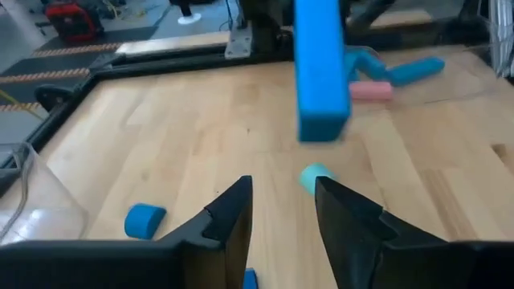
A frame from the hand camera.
hand move to the blue bar located at (x=322, y=81) (inches): right by 0, up by 2, back by 1
the small cyan block located at (x=145, y=215) separation from fingertips (inches): 9
